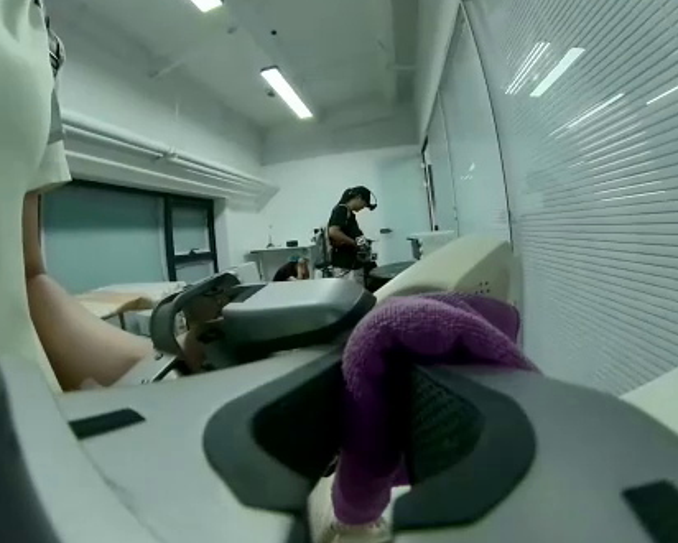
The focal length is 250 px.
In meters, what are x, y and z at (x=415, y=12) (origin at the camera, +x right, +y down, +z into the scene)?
(0.786, -2.859, 1.758)

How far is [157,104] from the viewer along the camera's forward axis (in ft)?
7.46

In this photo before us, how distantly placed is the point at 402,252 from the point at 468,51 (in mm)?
3376

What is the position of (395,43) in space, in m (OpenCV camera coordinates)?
(0.667, -2.904, 2.306)

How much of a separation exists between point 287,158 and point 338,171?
1061mm

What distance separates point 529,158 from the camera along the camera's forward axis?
73.5 cm

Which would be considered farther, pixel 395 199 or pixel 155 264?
pixel 395 199

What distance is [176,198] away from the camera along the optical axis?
3.24 metres

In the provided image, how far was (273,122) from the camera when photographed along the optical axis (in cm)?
419.6

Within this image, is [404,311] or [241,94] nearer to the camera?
[404,311]

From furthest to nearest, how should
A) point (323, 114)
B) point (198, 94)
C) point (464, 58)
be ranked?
point (323, 114) > point (198, 94) > point (464, 58)

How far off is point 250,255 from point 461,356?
4.71 m

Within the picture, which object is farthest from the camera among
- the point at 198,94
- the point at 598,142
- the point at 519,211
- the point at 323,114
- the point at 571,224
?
the point at 323,114

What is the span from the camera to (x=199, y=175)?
119.76 inches

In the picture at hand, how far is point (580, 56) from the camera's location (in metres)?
0.31

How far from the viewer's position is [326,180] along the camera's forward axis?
14.052 feet

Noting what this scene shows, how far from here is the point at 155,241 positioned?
3.00 m

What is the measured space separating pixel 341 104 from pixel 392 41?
5.913 ft

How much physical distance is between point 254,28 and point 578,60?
9.813 ft

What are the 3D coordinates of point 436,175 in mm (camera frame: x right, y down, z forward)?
(1241, -1201, 2830)

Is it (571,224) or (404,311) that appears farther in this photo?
(571,224)

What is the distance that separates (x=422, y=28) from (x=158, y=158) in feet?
10.65

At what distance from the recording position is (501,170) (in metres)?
0.99
